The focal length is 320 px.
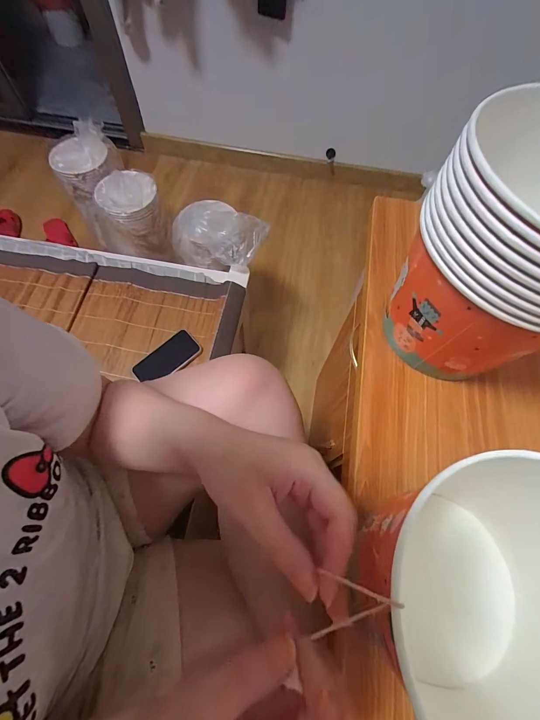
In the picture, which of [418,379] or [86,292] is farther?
[86,292]

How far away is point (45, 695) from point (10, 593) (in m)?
0.086

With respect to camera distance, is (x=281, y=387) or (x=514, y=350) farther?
(x=281, y=387)

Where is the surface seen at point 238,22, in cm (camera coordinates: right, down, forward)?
(-11.1, -120.2, 113.5)

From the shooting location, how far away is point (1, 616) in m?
0.231

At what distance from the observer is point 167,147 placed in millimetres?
1670

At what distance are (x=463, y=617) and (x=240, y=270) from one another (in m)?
0.746

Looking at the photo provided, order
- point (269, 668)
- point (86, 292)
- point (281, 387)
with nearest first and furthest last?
1. point (269, 668)
2. point (281, 387)
3. point (86, 292)

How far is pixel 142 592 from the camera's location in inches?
16.03

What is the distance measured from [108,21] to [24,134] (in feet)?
2.198

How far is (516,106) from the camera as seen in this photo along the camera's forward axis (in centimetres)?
21.8

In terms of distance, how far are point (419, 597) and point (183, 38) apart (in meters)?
1.945

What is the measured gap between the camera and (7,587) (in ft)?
0.789

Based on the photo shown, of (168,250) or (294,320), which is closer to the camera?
(168,250)

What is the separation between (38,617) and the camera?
0.832ft

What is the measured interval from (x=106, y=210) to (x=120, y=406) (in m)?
0.744

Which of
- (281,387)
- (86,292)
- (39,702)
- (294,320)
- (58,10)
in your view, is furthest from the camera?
(58,10)

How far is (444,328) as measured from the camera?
267 millimetres

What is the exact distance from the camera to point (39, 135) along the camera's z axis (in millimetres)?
1606

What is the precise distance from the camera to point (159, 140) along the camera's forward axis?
1670 millimetres

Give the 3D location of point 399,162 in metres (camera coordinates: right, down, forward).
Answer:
(0.543, -0.829, 1.334)

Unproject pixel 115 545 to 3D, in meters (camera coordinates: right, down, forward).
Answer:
(-0.186, 0.223, 0.384)

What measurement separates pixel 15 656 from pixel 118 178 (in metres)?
0.990
